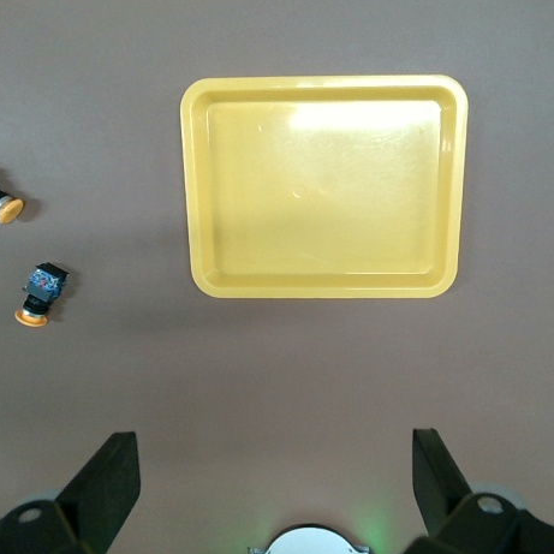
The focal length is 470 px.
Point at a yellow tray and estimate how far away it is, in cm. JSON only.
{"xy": [323, 180], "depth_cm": 58.2}
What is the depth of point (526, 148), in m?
0.560
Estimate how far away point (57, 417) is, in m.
0.684
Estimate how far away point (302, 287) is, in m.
0.591
